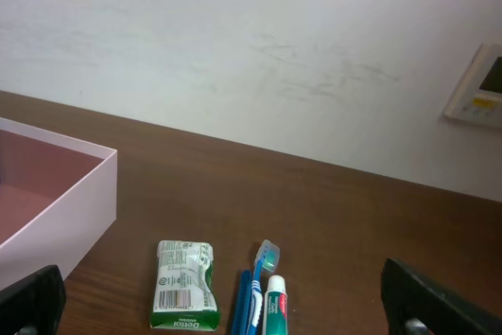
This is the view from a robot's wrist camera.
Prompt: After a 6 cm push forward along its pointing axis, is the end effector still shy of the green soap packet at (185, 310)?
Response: Yes.

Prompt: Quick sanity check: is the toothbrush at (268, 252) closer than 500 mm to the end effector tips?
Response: Yes.

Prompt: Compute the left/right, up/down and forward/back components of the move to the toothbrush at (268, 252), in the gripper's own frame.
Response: Shift 6.3 cm right, 15.5 cm down and 20.3 cm forward.

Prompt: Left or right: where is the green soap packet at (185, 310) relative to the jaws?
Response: I'd say left.

